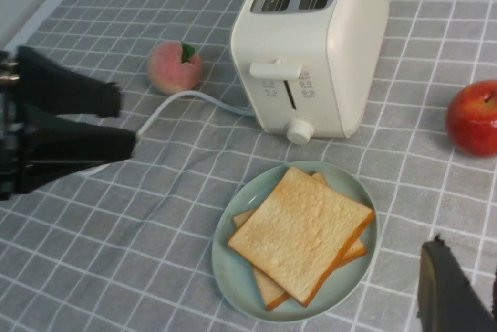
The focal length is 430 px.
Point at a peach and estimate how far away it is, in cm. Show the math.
Position in the image: (174, 66)
Edges: (148, 73), (200, 60)
Span in pixels = sqrt((200 - 148)**2 + (73 - 60)**2) = 54 px
True span ~ 7.9 cm
Depth = focal length * true span / span in pixels = 430 * 7.9 / 54 = 62.9 cm
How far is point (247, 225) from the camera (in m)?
0.473
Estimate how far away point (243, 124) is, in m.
0.601
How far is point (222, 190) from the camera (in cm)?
55.2
